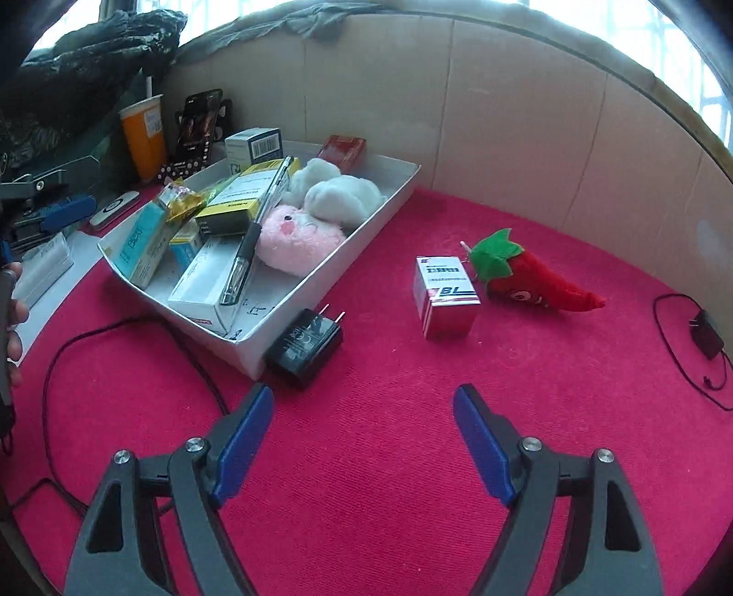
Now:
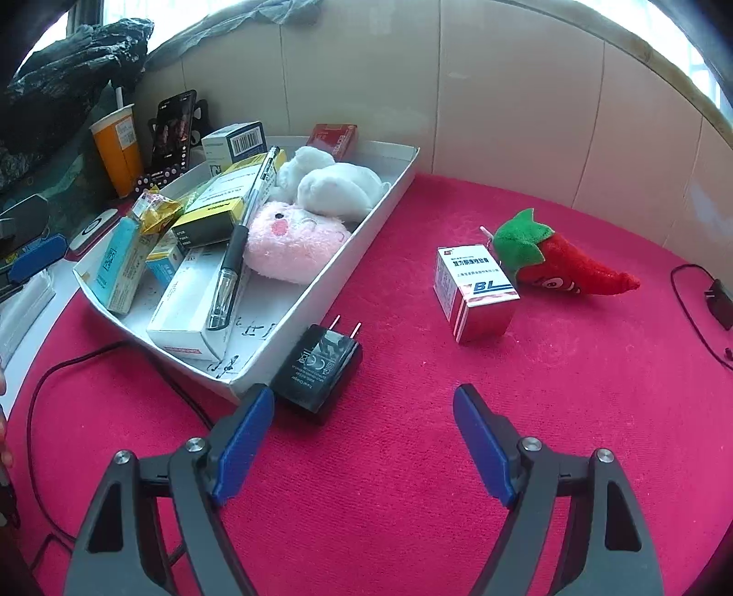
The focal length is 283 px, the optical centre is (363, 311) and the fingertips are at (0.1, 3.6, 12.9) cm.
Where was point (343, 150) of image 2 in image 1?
[351, 161]
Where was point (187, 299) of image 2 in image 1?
[204, 278]
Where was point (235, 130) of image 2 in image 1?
[256, 135]
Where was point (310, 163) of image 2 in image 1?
[318, 175]
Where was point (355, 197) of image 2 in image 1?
[353, 208]
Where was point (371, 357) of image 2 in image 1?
[350, 340]
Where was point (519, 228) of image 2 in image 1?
[492, 245]
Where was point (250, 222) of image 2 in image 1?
[263, 220]
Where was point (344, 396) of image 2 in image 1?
[324, 368]
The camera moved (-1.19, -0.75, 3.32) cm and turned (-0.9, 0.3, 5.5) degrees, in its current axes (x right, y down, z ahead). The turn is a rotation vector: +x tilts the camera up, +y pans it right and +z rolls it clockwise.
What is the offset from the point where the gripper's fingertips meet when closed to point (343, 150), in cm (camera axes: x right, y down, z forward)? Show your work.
Match in image 1: (351, 161)
Lens distortion: too large to triangulate
Depth by eye ≈ 27.1 cm
Right of the camera ≈ -2.2 cm
Down from the camera ≈ -17.4 cm
From the fingertips = (right, down, depth) − fingertips = (-2.2, -17.4, 27.1) − (0.1, 3.6, 12.9) = (-2.3, -21.0, 14.2) cm
Would closing now pinch that exact spot? no
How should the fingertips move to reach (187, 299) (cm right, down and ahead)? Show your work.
Match in image 1: (204, 278)
Lens distortion: too large to triangulate
Depth by eye ≈ 14.2 cm
Right of the camera ≈ -10.3 cm
Down from the camera ≈ -0.7 cm
From the fingertips = (right, down, depth) − fingertips = (-10.3, -0.7, 14.2) − (0.1, 3.6, 12.9) = (-10.4, -4.3, 1.3) cm
Would closing now pinch that exact spot? no
